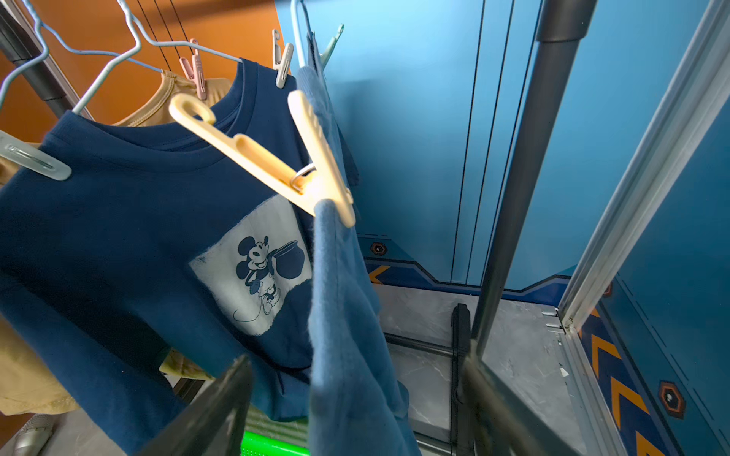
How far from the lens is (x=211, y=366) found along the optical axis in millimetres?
357

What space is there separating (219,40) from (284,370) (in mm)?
602

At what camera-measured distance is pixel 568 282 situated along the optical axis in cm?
58.8

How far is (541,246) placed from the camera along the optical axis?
556 mm

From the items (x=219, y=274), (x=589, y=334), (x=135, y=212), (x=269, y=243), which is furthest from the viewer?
(x=589, y=334)

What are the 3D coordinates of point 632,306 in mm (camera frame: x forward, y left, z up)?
(451, -487, -140)

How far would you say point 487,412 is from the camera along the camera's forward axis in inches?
3.05

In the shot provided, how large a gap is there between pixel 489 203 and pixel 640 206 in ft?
0.728

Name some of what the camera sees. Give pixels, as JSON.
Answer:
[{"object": "yellow clothespin", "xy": [268, 166]}, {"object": "slate blue t-shirt", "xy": [343, 316]}]

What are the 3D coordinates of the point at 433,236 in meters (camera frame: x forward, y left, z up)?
(0.615, -0.183, -0.032)

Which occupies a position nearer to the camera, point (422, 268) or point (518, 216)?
point (518, 216)

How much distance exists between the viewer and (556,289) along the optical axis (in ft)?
1.992

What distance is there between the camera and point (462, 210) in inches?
21.83

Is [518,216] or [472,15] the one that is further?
[472,15]

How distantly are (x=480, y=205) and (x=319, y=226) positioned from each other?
524 mm

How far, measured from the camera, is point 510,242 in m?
0.246

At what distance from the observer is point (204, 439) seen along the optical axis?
6.6 cm

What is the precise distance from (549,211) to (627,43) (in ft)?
0.859
